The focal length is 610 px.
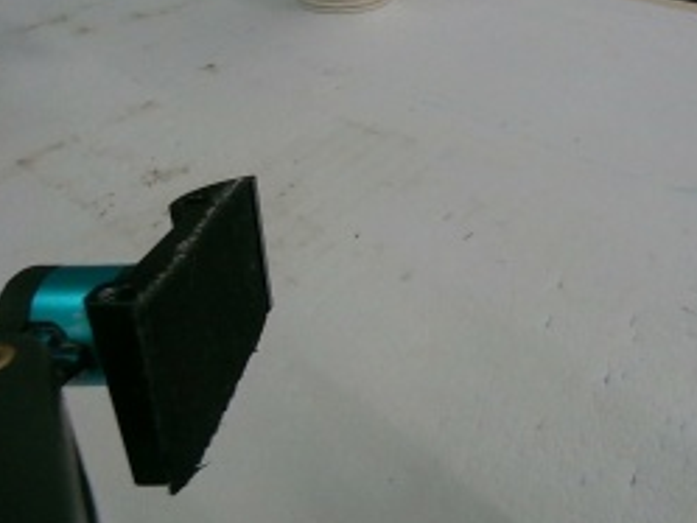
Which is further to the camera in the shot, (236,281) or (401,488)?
(401,488)

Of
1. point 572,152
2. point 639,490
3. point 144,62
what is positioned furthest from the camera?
point 144,62

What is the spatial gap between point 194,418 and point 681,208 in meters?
0.216

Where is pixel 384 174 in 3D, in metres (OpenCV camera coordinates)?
(0.017, -0.039, 0.272)

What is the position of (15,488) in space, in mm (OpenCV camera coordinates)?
(-27, 19, 55)

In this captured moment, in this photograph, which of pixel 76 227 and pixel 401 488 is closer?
pixel 401 488

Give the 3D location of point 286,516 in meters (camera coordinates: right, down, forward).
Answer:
(-0.015, 0.067, 0.164)

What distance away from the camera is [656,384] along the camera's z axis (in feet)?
0.570

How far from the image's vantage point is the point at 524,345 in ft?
0.632

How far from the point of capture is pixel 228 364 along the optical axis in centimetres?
9.9

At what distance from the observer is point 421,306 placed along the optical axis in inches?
8.33

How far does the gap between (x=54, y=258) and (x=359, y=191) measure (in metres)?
0.124

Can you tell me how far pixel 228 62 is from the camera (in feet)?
1.248

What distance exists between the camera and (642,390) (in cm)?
17.3

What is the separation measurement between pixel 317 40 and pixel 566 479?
32.0 centimetres

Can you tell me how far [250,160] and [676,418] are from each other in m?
0.212

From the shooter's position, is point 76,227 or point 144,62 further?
point 144,62

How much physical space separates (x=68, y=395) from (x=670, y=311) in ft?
0.645

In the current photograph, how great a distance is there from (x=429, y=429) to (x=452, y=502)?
0.023 m

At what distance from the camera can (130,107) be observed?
1.144 ft

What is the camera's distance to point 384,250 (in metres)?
0.235

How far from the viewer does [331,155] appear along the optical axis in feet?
0.953

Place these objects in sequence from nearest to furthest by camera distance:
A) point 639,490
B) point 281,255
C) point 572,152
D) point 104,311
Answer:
point 104,311
point 639,490
point 281,255
point 572,152
